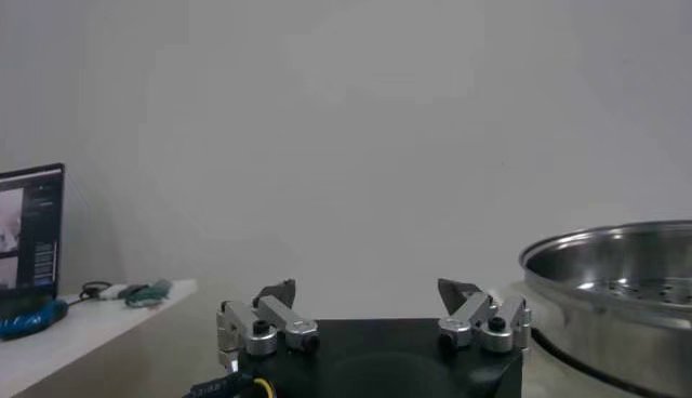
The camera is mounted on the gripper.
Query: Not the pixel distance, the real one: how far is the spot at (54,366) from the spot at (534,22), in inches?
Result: roughly 33.0 in
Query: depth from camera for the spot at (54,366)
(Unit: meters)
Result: roughly 0.364 m
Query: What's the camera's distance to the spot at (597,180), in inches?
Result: roughly 24.5 in
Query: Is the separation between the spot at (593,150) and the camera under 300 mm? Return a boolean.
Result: false
